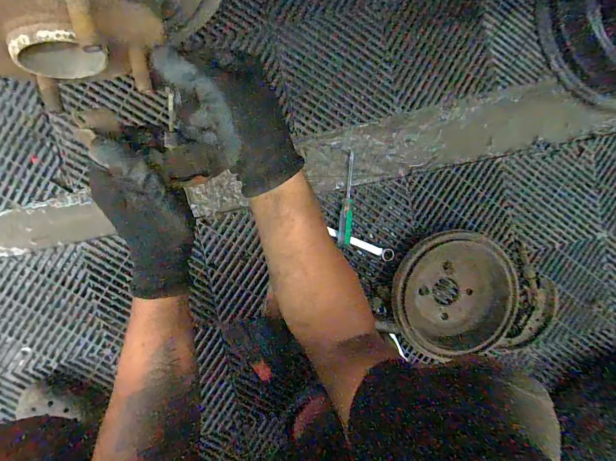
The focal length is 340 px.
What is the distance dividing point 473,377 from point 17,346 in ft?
2.776

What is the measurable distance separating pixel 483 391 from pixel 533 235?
0.322 meters

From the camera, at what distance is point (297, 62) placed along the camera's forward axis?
0.628 metres

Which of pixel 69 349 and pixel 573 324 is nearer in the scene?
pixel 69 349

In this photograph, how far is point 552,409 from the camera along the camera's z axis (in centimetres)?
64.6

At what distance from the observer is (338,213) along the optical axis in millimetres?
649

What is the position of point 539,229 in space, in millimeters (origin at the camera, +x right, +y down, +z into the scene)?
(460, -2, 681)

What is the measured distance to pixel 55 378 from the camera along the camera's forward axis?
58.2 centimetres

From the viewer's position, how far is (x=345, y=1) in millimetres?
628

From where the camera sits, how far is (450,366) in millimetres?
673

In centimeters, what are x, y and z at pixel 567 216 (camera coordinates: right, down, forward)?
(51.5, -2.7, 68.0)

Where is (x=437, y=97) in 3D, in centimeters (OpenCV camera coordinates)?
(25.2, -25.8, 66.6)

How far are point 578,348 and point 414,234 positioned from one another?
0.403 metres

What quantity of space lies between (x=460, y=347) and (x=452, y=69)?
54.0 centimetres

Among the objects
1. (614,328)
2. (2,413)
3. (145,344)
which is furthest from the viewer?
(614,328)

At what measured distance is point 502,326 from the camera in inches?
25.91

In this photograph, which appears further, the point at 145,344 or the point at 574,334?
the point at 574,334

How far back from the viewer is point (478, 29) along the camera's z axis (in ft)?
2.167

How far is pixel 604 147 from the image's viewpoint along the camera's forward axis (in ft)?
2.316

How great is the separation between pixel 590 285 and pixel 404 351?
0.403 metres

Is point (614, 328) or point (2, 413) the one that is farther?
point (614, 328)

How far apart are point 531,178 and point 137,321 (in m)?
0.731

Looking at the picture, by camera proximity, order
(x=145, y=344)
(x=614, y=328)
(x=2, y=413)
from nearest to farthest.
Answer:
(x=145, y=344) → (x=2, y=413) → (x=614, y=328)
